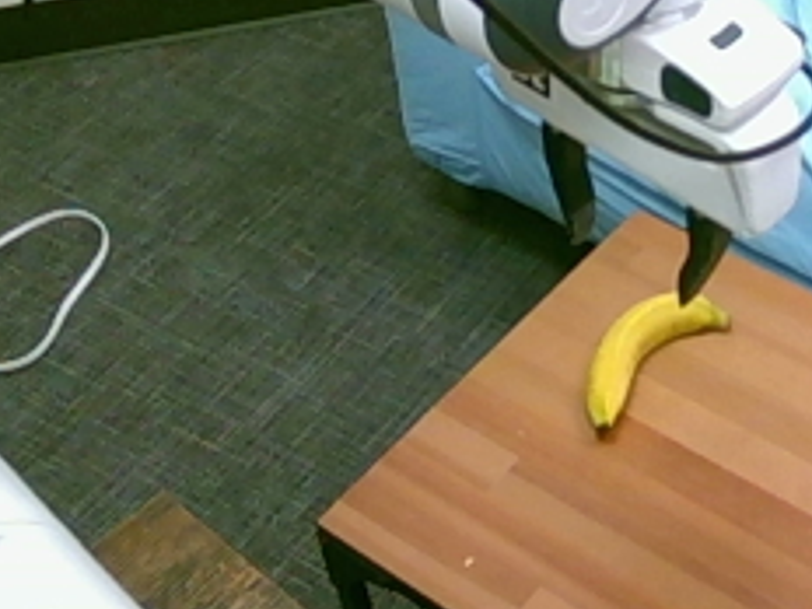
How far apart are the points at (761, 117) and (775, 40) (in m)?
0.040
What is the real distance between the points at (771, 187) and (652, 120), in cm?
7.8
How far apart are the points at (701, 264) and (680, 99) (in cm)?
14.1
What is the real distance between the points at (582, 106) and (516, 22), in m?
0.203
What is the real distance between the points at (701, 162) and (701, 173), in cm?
0.7
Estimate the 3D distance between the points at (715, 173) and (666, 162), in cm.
3.6
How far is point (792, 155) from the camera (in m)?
0.751
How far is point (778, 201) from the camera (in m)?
0.761
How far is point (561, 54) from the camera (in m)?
0.625
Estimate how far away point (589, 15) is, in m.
0.616
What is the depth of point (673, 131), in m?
0.768
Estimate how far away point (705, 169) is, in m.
0.767
